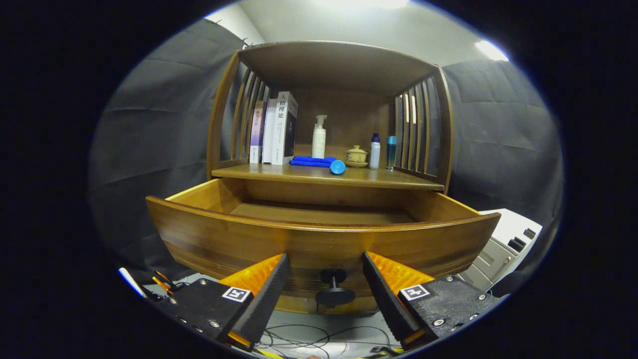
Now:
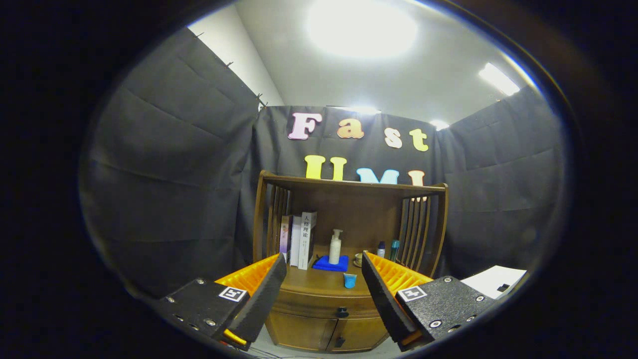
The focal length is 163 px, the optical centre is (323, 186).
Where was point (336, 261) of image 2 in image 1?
[320, 155]
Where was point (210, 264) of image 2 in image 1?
hidden
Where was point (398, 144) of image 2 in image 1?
hidden
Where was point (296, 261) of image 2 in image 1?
[270, 155]
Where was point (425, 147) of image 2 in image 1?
hidden
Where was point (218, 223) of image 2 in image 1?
[194, 146]
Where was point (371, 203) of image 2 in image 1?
[359, 99]
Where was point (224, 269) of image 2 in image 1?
hidden
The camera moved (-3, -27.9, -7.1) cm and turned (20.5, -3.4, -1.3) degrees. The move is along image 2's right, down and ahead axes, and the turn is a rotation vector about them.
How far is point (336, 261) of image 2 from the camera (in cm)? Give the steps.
In image 1: (320, 155)
Lens distortion: too large to triangulate
Estimated depth ~ 61.3 cm
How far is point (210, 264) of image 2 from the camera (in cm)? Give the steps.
In image 1: hidden, so can't triangulate
Estimated depth ~ 72.3 cm
